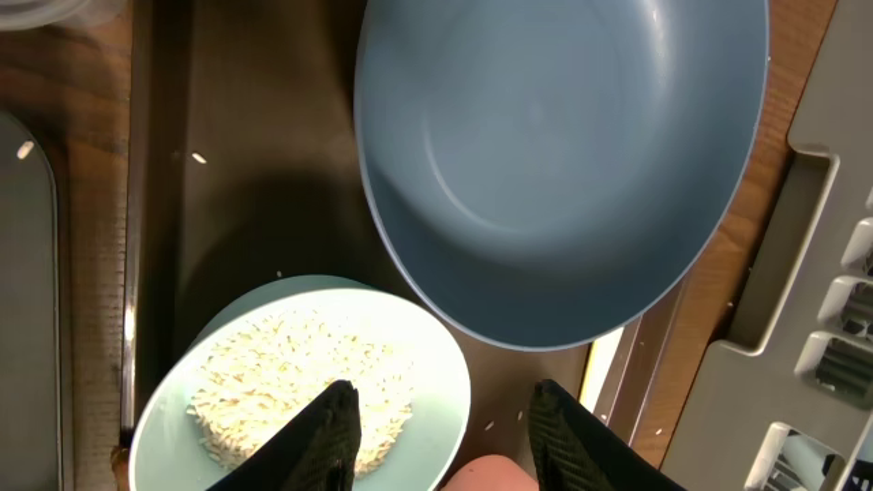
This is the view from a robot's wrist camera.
how far to the pale blue round dish located at x=173, y=465 from gripper tips in each direction
9.5 cm left, 6.9 cm down, 3.6 cm forward
